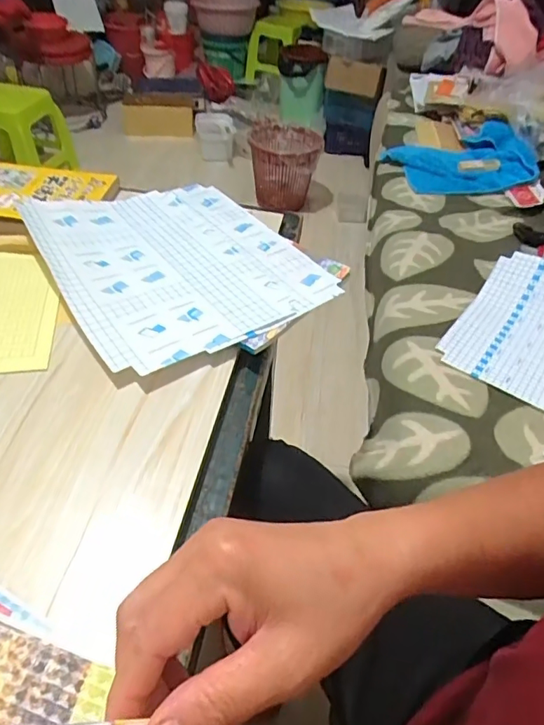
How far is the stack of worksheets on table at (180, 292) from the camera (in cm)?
56.1
